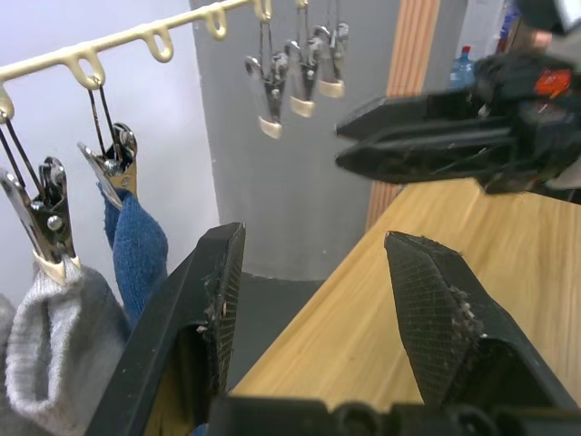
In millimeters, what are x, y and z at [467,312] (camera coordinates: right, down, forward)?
(32, 17, 64)

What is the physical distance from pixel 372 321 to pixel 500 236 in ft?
0.700

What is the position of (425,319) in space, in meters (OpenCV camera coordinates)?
(0.028, 0.021, 0.076)

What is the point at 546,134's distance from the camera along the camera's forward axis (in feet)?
0.408

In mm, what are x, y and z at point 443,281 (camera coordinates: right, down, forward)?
(30, 12, 71)

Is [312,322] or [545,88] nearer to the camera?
[545,88]

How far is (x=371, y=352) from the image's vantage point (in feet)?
0.987

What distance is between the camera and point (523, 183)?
14.1 cm

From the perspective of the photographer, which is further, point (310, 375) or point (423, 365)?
point (310, 375)

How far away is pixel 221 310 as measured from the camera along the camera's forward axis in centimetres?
6.5

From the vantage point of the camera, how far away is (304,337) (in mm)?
315

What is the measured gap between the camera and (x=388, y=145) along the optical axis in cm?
12.8

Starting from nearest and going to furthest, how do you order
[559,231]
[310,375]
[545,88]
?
[545,88]
[310,375]
[559,231]

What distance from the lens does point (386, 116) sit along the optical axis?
0.174 metres

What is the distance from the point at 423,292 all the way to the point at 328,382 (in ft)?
0.764

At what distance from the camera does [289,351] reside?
0.304 m

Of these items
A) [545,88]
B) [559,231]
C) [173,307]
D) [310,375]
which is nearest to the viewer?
[173,307]

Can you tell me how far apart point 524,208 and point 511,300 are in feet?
0.609

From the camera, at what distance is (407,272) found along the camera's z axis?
0.089 m

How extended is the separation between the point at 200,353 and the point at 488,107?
14.6 cm

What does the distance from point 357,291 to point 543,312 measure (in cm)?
17.5

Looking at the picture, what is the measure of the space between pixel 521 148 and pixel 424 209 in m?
0.353
